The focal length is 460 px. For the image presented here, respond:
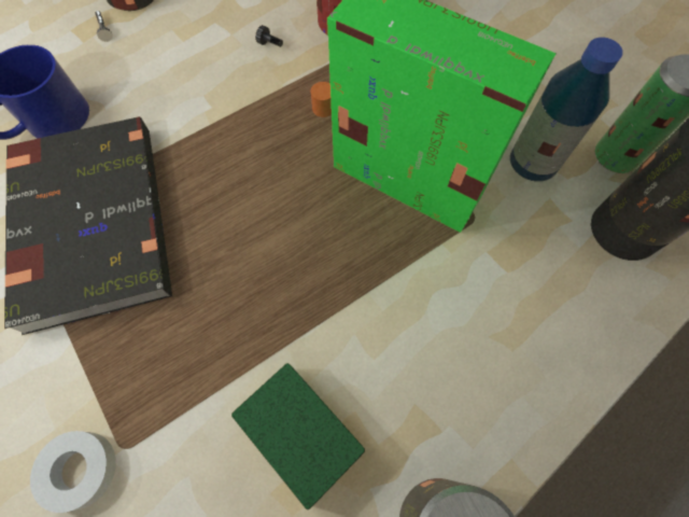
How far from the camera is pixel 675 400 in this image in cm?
70.5

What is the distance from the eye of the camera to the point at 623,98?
591 millimetres

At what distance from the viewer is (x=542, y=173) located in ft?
1.730

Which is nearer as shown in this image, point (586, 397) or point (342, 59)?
point (342, 59)

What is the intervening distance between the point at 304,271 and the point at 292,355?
9.1 cm

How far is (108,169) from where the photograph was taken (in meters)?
0.518

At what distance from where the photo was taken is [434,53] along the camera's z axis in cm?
34.6

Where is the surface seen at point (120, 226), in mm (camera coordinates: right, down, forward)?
(-240, -34, 490)

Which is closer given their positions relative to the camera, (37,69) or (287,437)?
(287,437)

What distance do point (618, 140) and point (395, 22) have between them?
308mm

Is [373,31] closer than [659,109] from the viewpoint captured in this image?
Yes

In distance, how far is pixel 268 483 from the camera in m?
0.418

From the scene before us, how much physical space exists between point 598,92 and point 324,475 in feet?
1.384

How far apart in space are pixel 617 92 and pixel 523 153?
0.195 m

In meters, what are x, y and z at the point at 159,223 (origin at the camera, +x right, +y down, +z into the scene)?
(-0.206, -0.039, 0.511)

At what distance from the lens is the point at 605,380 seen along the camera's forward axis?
1.482ft

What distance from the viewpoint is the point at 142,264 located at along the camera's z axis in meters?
0.473
